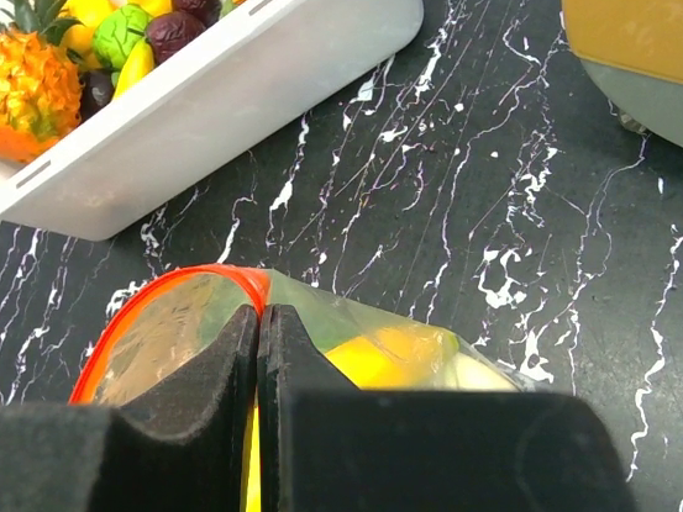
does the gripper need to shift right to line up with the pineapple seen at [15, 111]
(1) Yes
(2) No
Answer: (2)
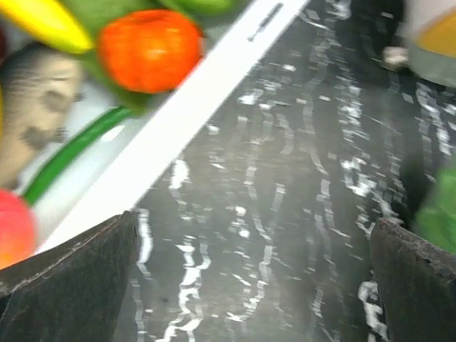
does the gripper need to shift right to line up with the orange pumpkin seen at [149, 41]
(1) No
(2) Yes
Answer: (1)
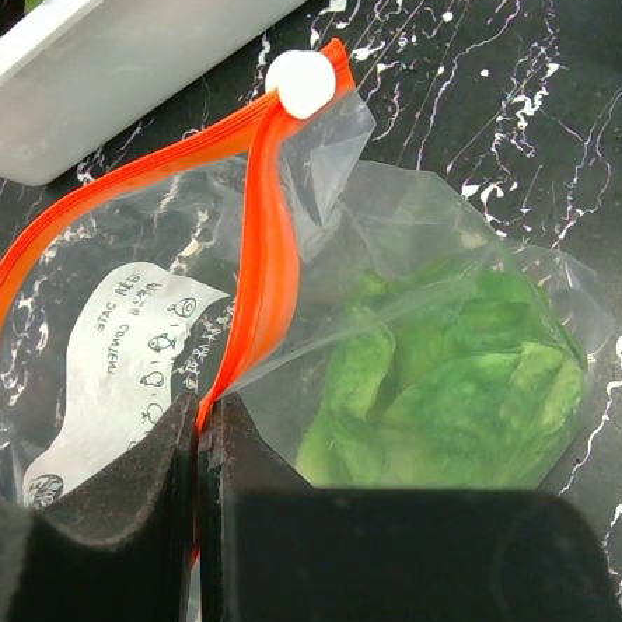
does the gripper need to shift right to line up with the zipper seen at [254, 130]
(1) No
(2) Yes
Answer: (2)
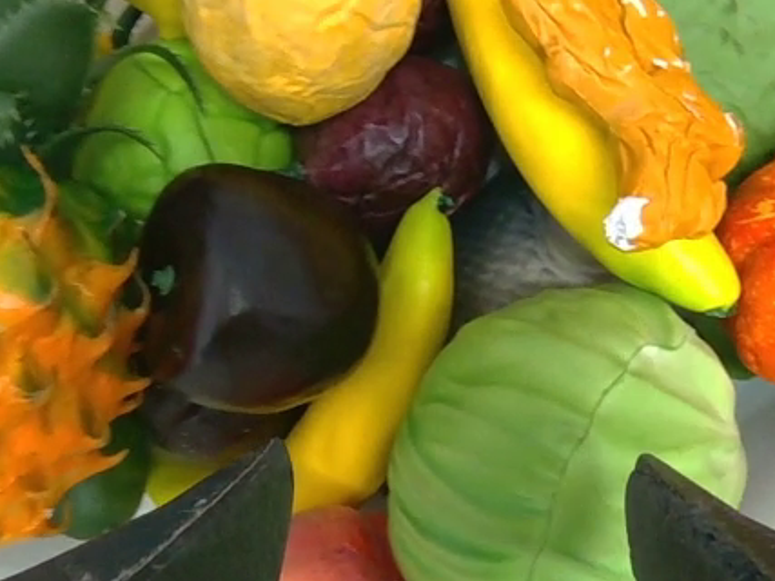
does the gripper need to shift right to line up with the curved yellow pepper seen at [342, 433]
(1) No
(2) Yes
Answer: (1)
